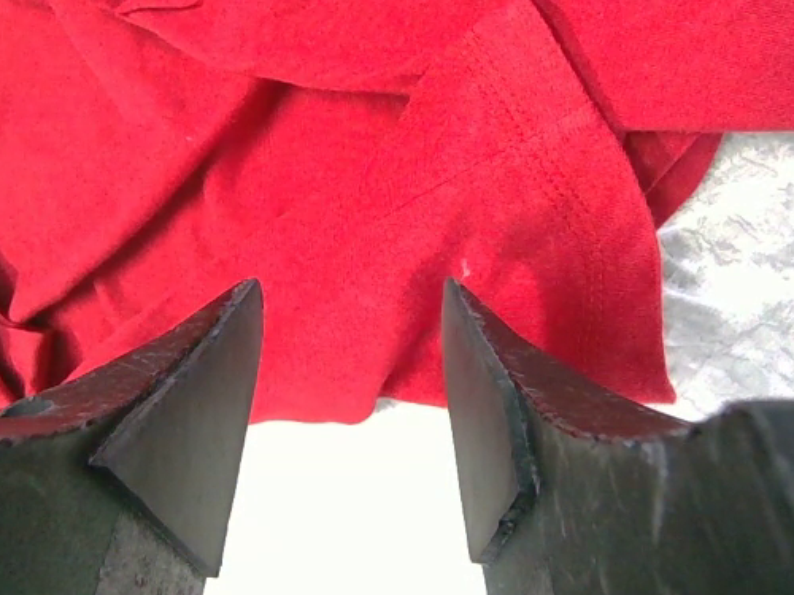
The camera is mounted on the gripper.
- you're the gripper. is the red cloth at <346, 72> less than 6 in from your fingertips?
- Yes
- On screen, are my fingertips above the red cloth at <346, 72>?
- No
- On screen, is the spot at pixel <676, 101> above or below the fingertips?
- Above
